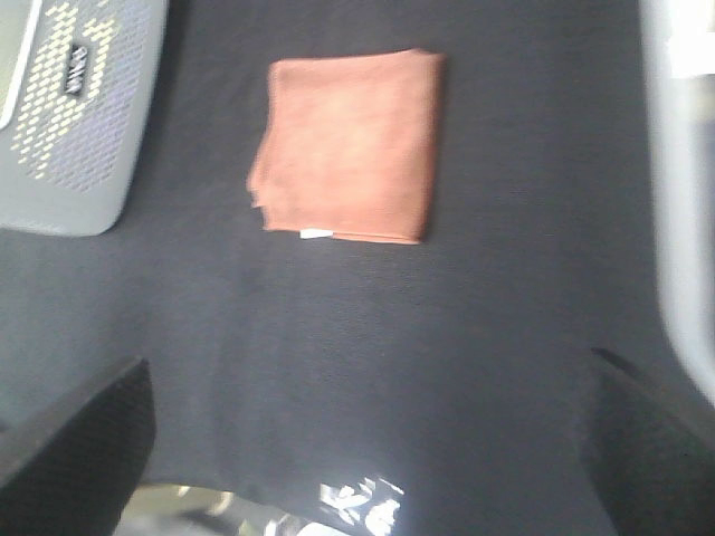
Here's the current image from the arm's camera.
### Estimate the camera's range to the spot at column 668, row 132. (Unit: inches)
14.7 in from the camera.

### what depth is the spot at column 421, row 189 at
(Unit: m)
Somewhere near 0.443 m.

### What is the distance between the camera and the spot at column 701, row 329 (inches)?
Roughly 13.6 in.

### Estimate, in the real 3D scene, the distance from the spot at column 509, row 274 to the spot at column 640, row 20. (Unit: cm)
It's about 19.9 cm.

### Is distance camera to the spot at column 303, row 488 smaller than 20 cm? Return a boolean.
false

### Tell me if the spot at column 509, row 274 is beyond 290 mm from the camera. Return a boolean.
true

